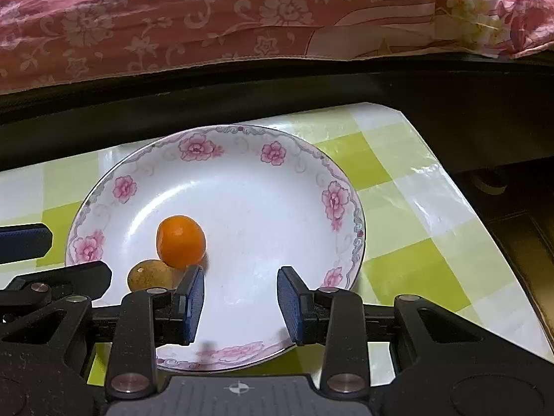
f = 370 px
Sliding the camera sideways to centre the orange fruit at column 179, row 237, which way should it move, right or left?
Left
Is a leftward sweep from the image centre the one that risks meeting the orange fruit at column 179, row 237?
Yes
